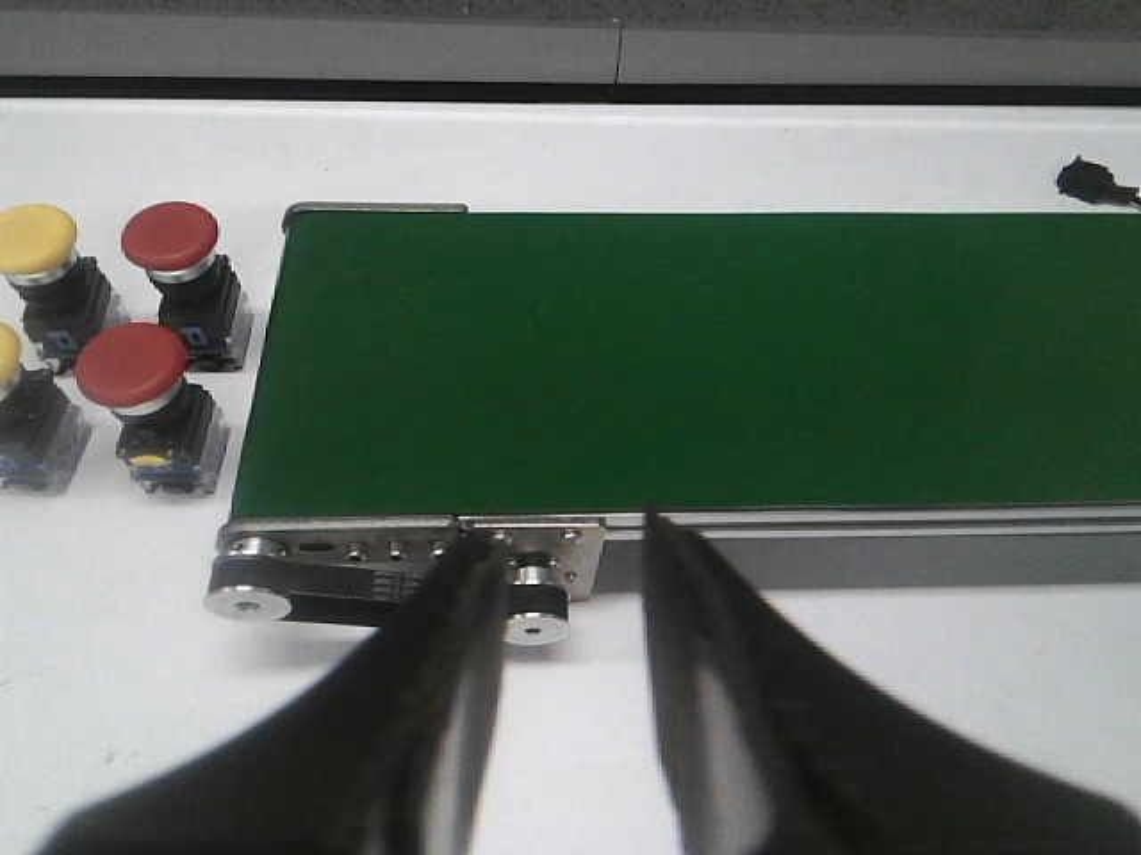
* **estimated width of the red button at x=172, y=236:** 0.039 meters
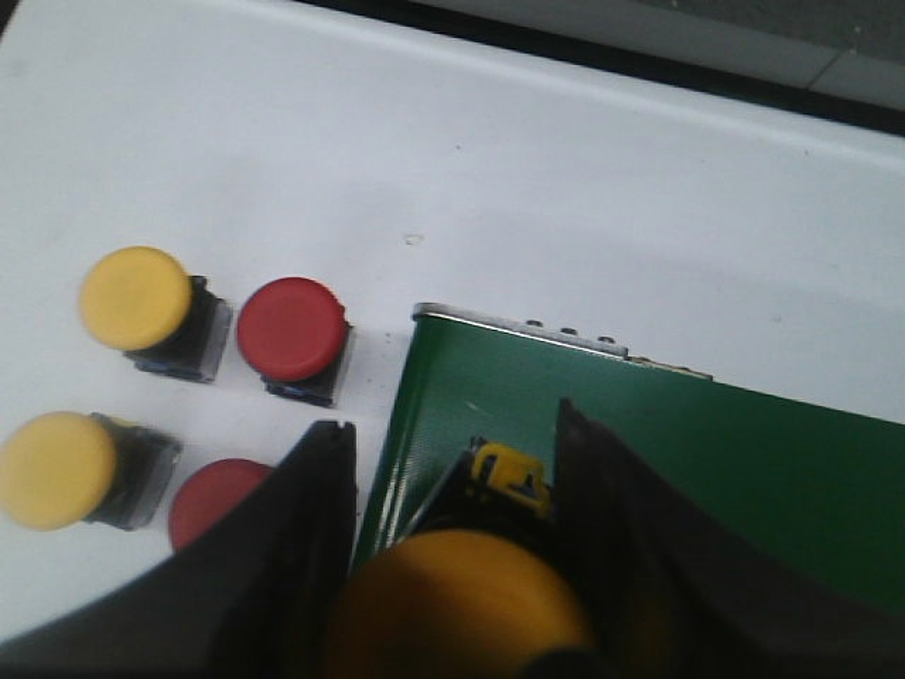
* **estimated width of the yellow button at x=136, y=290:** 0.038 meters
